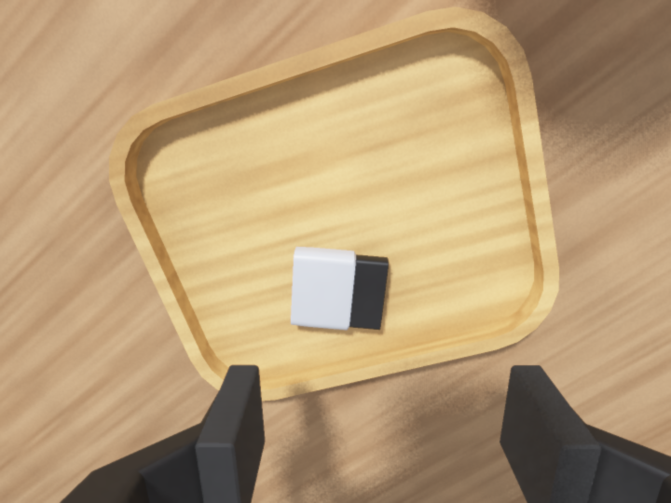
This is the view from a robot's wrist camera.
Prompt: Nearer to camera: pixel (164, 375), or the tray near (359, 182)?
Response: tray near (359, 182)

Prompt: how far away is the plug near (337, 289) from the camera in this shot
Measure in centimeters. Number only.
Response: 13.7

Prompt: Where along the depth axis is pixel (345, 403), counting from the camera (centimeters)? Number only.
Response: 16.6

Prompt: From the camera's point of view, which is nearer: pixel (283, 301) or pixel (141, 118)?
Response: pixel (141, 118)

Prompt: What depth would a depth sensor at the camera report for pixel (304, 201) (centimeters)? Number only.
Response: 13.7

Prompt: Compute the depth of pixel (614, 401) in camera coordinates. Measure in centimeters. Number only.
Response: 16.0

